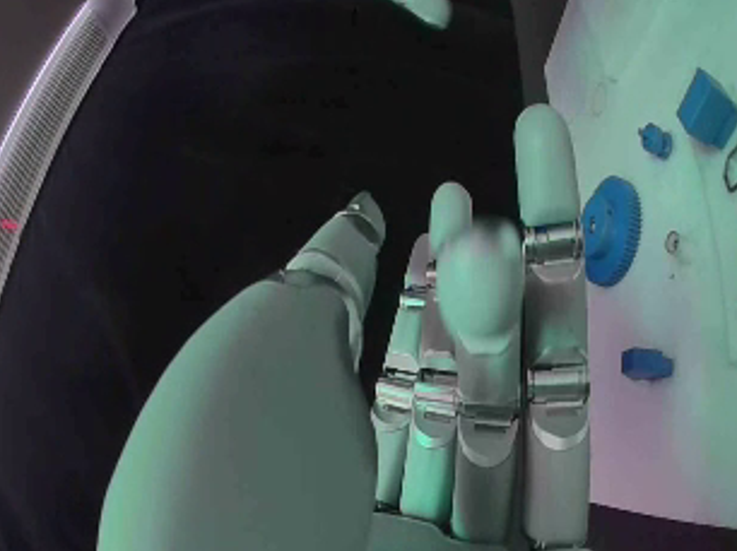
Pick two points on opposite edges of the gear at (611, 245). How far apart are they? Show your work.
Physical size: about 6.2 cm
Endpoints: (611, 176), (611, 287)
Apparent size = 287 - 176 = 111 px
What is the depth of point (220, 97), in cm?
78.8
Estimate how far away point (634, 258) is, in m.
0.16
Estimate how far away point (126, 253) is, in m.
0.73
